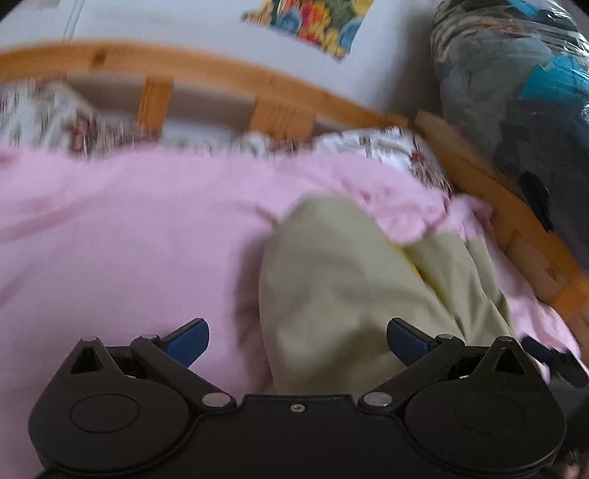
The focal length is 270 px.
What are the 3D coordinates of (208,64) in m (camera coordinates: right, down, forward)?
(-0.137, -0.285, 0.330)

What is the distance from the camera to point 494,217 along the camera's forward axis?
1.345 ft

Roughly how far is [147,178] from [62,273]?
0.495ft

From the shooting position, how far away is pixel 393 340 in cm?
12.6

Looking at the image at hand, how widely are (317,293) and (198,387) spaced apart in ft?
0.372

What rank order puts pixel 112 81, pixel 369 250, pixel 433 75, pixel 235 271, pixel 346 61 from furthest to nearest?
1. pixel 433 75
2. pixel 346 61
3. pixel 112 81
4. pixel 235 271
5. pixel 369 250

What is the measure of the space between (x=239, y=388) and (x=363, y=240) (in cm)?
13.4

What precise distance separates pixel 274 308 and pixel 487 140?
45.3 cm

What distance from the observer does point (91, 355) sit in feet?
0.239

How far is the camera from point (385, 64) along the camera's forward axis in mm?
504

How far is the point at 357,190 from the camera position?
35.5 centimetres

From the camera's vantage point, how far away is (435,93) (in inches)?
23.49

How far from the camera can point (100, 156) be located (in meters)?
0.275

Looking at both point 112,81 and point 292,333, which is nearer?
point 292,333

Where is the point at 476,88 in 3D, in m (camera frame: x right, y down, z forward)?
(0.308, -0.284, 0.339)

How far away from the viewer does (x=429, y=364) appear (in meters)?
0.074

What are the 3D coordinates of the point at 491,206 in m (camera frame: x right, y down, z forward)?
(0.341, -0.082, 0.394)

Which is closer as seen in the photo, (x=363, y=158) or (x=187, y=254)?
(x=187, y=254)

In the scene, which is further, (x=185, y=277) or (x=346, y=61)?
(x=346, y=61)

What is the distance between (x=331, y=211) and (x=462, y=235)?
0.261 metres

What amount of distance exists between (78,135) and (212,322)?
1.049ft

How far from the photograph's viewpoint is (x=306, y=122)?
460mm

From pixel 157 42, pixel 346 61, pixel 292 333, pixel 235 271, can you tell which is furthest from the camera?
pixel 346 61
